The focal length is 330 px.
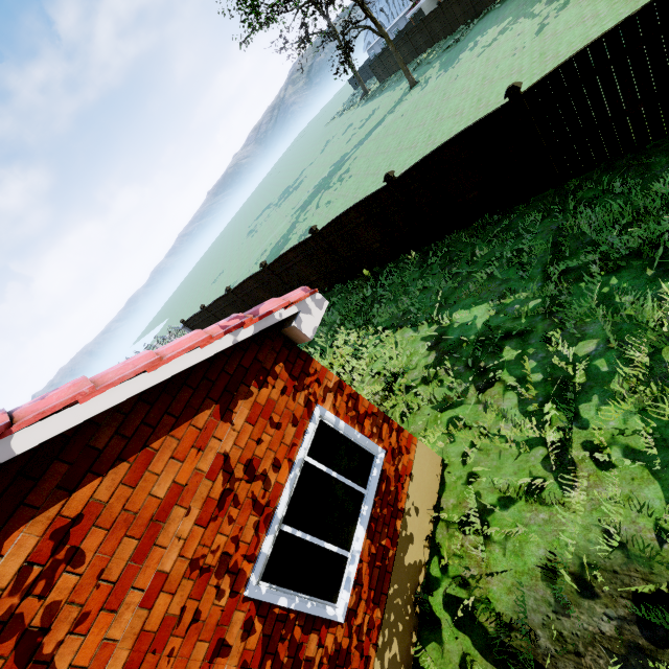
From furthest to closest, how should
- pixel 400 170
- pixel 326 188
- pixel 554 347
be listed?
pixel 326 188 → pixel 400 170 → pixel 554 347

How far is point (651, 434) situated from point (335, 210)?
64.1ft

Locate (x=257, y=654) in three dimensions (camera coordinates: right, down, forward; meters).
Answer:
(-0.72, 3.01, 3.14)

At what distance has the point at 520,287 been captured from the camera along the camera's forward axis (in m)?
6.89

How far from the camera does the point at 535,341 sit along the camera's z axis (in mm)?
5922

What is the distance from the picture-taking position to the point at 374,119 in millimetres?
31812

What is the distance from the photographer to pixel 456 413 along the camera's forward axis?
20.2 feet

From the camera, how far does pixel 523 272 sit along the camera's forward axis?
7090 millimetres

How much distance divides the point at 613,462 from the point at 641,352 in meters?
1.64

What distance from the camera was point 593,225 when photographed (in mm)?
6199

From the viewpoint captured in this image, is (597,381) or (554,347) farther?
(554,347)

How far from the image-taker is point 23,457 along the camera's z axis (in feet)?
7.79

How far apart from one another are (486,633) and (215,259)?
61948mm

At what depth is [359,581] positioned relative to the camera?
4.09 metres

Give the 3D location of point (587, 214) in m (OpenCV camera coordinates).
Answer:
(5.07, -2.39, 6.69)

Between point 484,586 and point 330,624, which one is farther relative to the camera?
point 484,586

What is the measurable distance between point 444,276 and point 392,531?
642 cm

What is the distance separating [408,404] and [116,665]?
18.8ft

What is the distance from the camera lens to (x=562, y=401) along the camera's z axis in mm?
5012

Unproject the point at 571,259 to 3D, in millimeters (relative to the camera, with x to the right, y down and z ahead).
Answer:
(4551, -1437, 6430)

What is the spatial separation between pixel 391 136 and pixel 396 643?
2508 cm

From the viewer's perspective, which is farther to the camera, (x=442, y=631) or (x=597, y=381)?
(x=597, y=381)

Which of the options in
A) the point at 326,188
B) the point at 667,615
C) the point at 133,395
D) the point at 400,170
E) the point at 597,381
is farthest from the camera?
the point at 326,188
